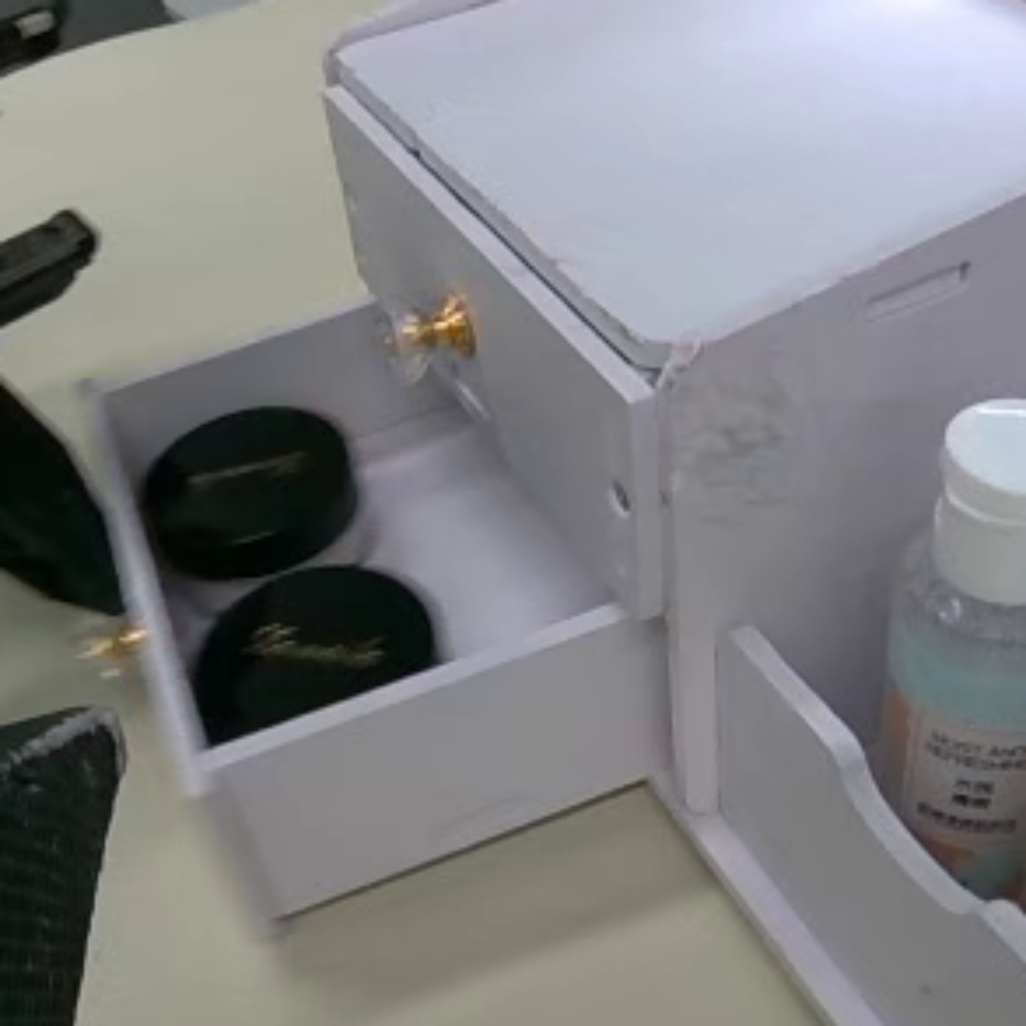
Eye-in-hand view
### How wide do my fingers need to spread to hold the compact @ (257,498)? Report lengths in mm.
50 millimeters

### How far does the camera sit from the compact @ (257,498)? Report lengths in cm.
32.7 centimeters

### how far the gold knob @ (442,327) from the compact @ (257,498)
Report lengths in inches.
2.9 inches

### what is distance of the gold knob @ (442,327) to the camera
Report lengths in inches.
10.9 inches

